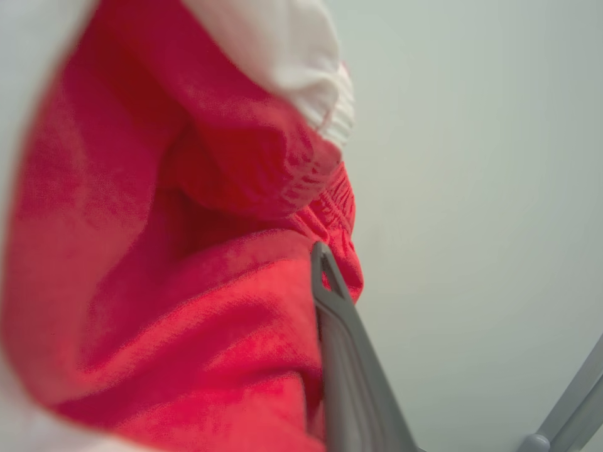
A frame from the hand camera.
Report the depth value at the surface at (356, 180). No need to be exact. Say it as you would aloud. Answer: sixty centimetres
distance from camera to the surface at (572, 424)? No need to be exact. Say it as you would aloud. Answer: fifty centimetres
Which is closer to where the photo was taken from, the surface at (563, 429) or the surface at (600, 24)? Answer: the surface at (600, 24)
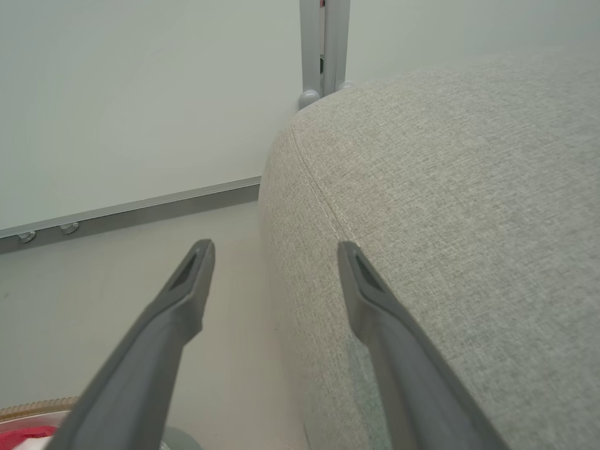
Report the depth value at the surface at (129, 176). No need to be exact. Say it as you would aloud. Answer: fifty-eight centimetres
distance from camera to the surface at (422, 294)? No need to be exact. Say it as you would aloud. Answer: fourteen centimetres
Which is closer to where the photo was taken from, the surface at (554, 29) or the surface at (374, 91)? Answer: the surface at (374, 91)
